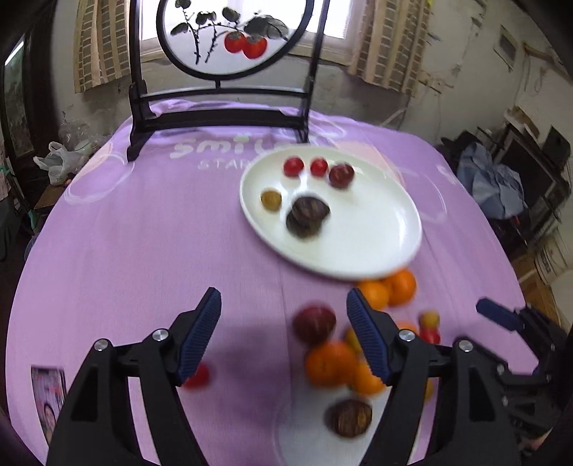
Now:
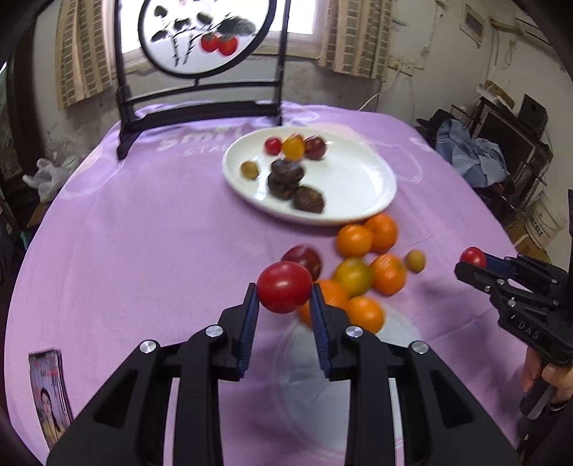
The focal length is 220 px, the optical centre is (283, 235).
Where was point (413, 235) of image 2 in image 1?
[429, 287]
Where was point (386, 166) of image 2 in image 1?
[413, 206]
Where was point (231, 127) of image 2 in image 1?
[252, 138]
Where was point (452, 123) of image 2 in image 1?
[476, 147]
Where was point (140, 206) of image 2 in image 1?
[147, 226]
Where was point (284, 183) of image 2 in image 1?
[305, 224]
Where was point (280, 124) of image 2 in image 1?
[305, 140]
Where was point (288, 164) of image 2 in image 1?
[312, 202]
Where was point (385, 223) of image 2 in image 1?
[405, 279]
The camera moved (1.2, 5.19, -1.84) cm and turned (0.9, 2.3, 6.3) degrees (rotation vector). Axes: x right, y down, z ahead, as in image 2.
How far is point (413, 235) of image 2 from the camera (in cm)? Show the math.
In image 1: (429, 287)
Lens distortion: too large to triangulate
Estimated depth ~ 27.2 cm
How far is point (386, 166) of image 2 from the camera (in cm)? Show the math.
In image 1: (413, 206)
Lens distortion: too large to triangulate
Estimated depth ~ 31.8 cm
